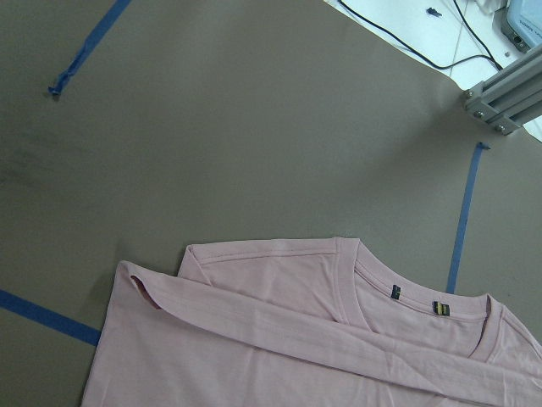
> which one closer to camera, the spot at <366, 38> or the spot at <147, 170>?
Options: the spot at <366, 38> | the spot at <147, 170>
the spot at <147, 170>
> What depth does the camera see the spot at <164, 142> at?
Options: 21.9 cm | 14.4 cm | 33.1 cm | 9.5 cm
33.1 cm
> Do you think the spot at <393, 131> or the spot at <143, 252> is closer to the camera?
Options: the spot at <393, 131> | the spot at <143, 252>
the spot at <143, 252>
> Pick the nearer of the spot at <207, 110> and the spot at <145, 257>.
Options: the spot at <145, 257> | the spot at <207, 110>
the spot at <145, 257>
> Distance, the spot at <164, 142> to the spot at <145, 257>?
Options: 9.7 cm | 2.0 cm | 4.5 cm | 0.9 cm
9.7 cm
